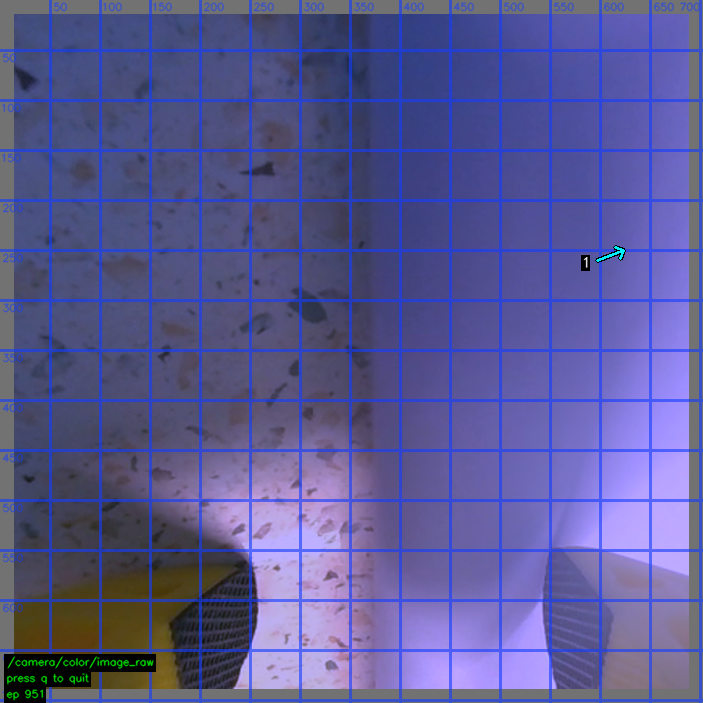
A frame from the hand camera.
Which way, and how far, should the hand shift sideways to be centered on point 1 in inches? right: 1.1
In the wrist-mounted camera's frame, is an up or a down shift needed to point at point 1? up
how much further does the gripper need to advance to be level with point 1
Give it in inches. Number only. 0.3
